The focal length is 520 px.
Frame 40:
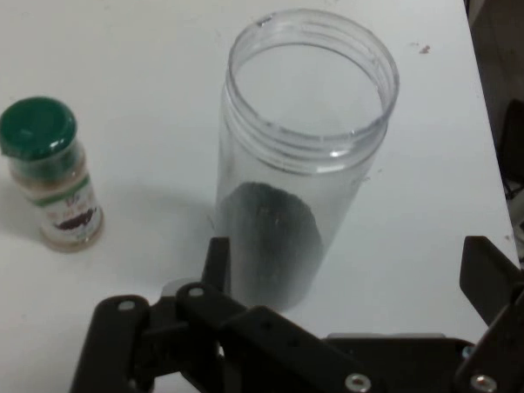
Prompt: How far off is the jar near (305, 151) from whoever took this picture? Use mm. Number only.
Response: 175

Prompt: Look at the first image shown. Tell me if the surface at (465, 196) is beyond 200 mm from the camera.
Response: yes

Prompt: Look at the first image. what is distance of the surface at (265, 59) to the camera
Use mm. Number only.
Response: 197

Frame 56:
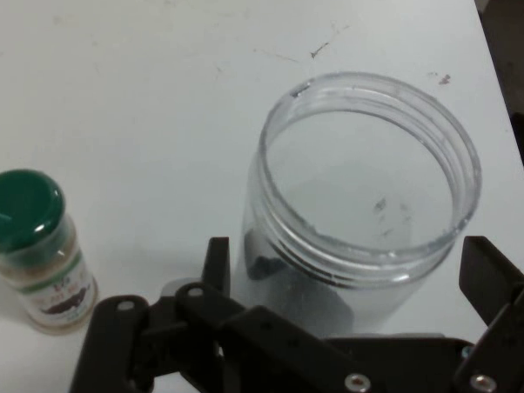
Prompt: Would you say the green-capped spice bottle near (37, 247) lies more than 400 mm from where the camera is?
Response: no

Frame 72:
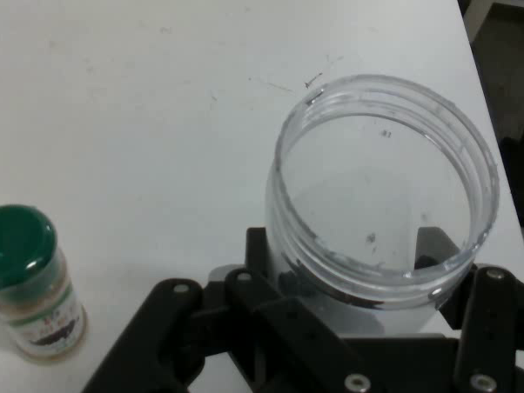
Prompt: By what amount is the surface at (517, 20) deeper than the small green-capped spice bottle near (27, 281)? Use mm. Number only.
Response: 1057

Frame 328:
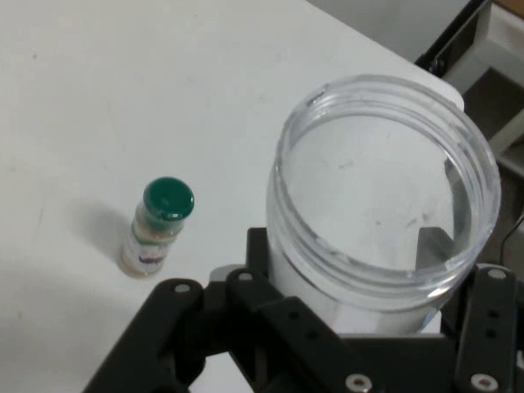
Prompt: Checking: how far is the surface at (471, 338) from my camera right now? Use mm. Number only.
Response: 113

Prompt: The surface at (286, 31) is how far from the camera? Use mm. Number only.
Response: 688

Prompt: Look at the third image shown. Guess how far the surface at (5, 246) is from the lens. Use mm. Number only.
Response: 209

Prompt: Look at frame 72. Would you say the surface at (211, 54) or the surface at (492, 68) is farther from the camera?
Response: surface at (492, 68)

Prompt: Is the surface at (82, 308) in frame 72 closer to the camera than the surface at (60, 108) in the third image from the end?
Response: yes

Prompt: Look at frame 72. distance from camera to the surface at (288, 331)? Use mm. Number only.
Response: 109

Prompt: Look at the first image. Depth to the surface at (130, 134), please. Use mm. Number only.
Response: 376

